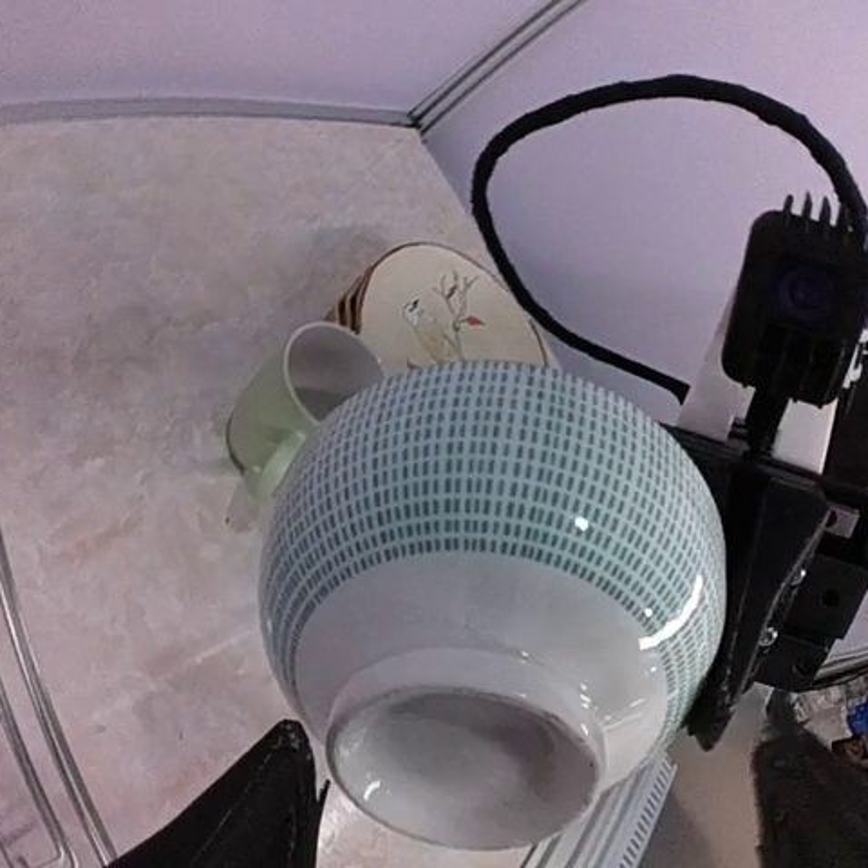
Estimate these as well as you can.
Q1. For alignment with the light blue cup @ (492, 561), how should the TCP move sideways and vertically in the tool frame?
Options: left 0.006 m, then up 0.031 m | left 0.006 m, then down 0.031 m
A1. left 0.006 m, then up 0.031 m

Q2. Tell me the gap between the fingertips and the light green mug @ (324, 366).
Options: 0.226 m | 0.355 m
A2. 0.355 m

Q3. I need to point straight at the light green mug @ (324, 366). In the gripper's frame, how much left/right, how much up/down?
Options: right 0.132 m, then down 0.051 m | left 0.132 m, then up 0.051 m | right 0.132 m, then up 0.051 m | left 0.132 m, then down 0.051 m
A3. left 0.132 m, then down 0.051 m

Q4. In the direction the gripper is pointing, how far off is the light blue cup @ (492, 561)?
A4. 0.011 m

